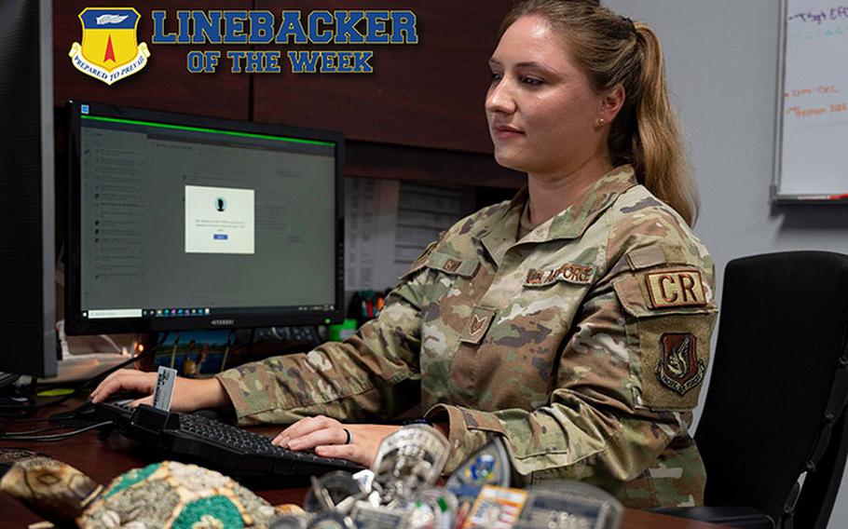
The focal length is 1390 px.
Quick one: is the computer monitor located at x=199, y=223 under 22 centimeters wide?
no
